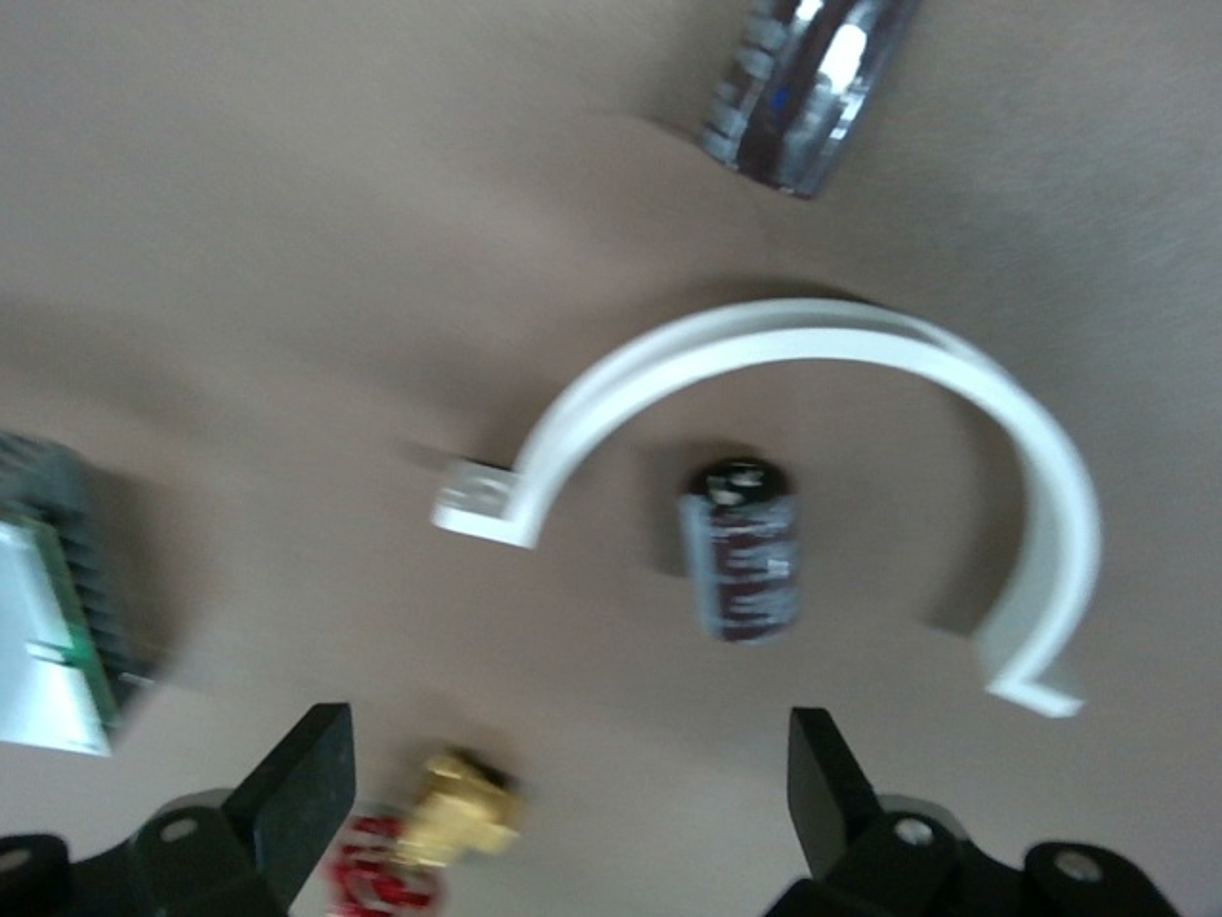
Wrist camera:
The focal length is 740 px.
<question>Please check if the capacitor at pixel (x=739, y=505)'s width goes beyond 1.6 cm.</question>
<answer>yes</answer>
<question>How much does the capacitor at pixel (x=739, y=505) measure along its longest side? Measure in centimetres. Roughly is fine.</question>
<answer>5 cm</answer>
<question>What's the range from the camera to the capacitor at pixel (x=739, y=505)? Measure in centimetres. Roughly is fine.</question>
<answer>20 cm</answer>
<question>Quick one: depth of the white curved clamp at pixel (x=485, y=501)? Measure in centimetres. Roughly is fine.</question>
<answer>21 cm</answer>
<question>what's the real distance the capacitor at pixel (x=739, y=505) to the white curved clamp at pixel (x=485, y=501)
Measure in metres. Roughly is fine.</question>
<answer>0.07 m</answer>
